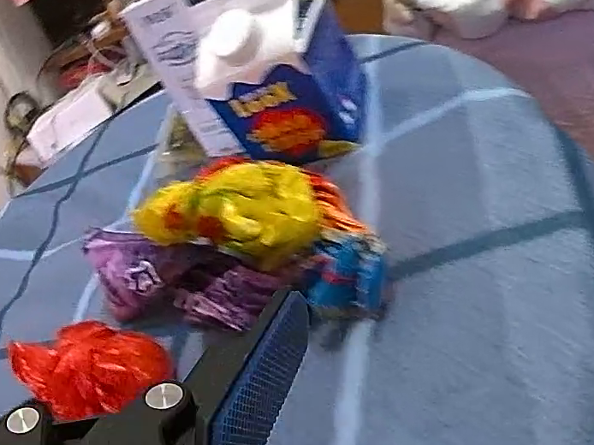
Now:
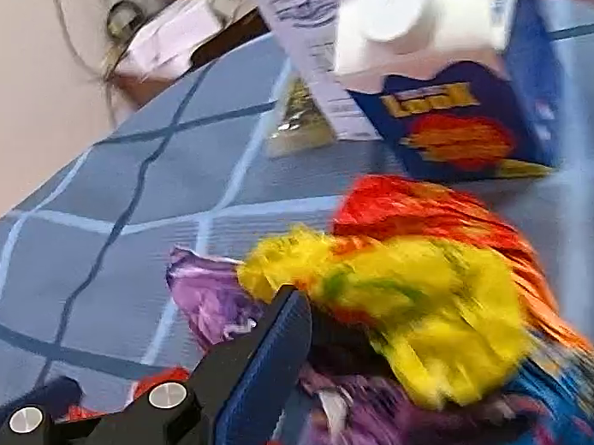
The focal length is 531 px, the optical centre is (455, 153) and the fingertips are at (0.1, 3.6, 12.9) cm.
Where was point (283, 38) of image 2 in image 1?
[163, 75]
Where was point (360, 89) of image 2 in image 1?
[215, 97]
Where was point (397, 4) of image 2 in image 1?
[232, 30]
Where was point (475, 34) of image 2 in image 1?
[284, 44]
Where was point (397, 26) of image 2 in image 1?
[233, 44]
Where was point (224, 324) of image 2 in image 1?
[125, 269]
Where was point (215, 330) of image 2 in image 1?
[119, 276]
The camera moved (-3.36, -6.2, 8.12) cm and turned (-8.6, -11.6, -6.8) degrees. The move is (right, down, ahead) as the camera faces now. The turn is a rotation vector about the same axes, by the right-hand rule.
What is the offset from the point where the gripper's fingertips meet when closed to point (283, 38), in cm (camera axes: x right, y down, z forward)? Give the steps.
In image 1: (163, 75)
Lens distortion: too large to triangulate
Estimated depth ≈ 25.5 cm
Right of the camera ≈ -8.7 cm
Down from the camera ≈ -5.8 cm
From the fingertips = (right, down, depth) - fingertips = (-8.7, -5.8, 25.5) - (0.1, 3.6, 12.9) = (-8.8, -9.4, 12.6) cm
Would the fingertips close on that exact spot? no
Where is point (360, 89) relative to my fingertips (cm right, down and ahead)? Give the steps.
In image 1: (215, 97)
Lens distortion: too large to triangulate
Estimated depth ≈ 21.3 cm
Right of the camera = (x - centre x) × depth / focal length = (360 - 455) × 21.3 / 531 = -3.8 cm
Down from the camera = (y - centre y) × depth / focal length = (89 - 153) × 21.3 / 531 = -2.6 cm
From the fingertips = (right, down, depth) - fingertips = (-3.8, -2.6, 21.3) - (0.1, 3.6, 12.9) = (-3.9, -6.2, 8.4) cm
Would the fingertips close on that exact spot? no
